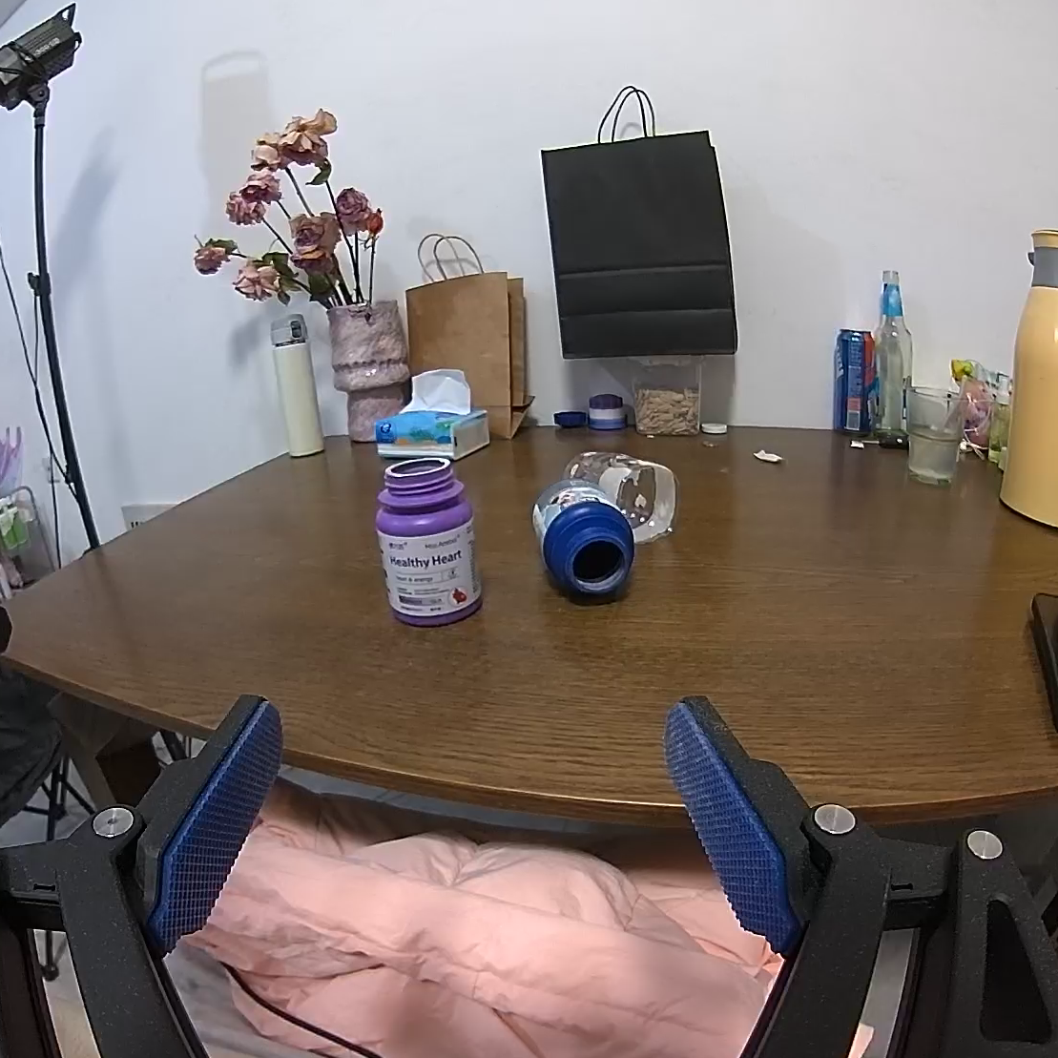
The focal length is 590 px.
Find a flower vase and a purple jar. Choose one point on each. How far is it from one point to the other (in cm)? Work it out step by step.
Flower vase: pixel (371, 366), depth ≈ 93.9 cm
Purple jar: pixel (428, 557), depth ≈ 36.5 cm
Offset across the image ≈ 33.6 cm
Depth offset = 93.9 - 36.5 = 57.4 cm
Straight-line distance = √(offset across the image² + depth offset²) = √(33.6² + 57.4²) = 66.5 cm
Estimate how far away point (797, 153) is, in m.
0.669
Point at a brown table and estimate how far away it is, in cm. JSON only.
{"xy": [770, 657], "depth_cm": 30.2}
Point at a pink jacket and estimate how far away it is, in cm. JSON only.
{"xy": [484, 924], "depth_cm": 21.7}
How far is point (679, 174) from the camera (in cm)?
65.3
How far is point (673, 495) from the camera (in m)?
0.474
